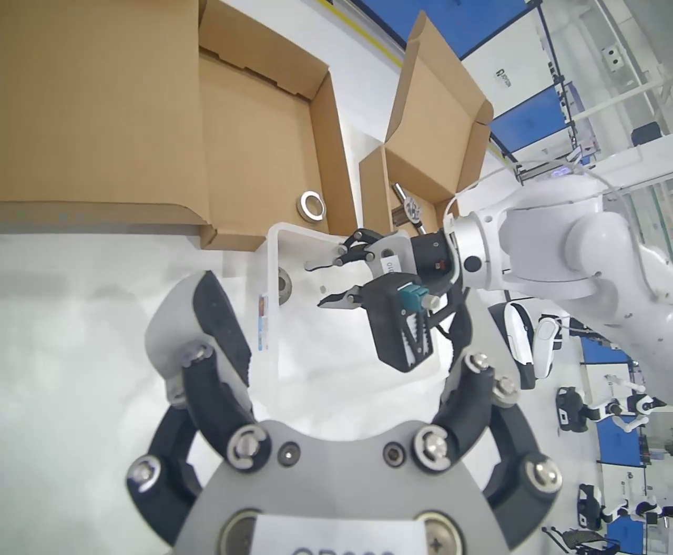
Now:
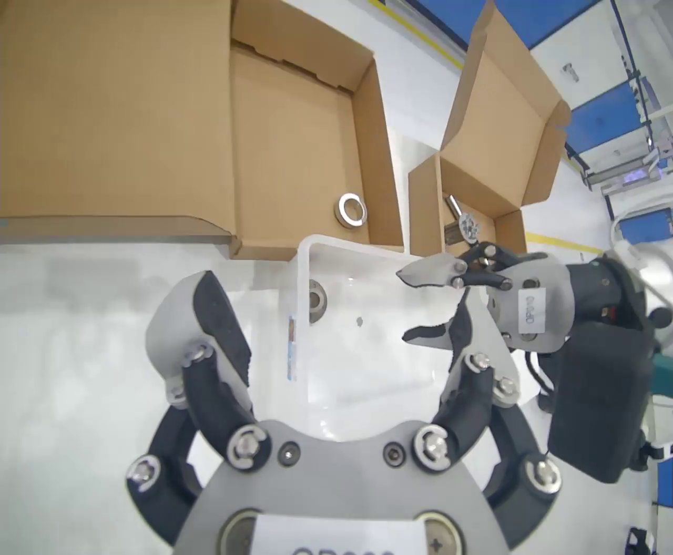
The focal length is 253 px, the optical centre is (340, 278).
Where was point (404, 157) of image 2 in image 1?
[354, 147]
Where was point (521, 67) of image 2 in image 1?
[451, 70]
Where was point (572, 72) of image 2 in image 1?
[504, 77]
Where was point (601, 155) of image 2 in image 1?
[531, 154]
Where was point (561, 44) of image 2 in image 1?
[496, 51]
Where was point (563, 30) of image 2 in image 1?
[498, 37]
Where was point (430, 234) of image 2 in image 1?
[381, 216]
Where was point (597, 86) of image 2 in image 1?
[527, 90]
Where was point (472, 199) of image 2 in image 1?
[415, 187]
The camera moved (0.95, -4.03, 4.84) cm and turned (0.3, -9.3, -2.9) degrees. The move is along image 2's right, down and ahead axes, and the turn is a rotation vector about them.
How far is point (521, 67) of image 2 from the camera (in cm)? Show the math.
Same point in image 1: (451, 70)
Lens distortion: too large to triangulate
Depth by eye ≈ 43.5 cm
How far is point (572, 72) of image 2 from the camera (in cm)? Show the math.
Same point in image 1: (504, 77)
Lens distortion: too large to triangulate
Depth by eye ≈ 231.3 cm
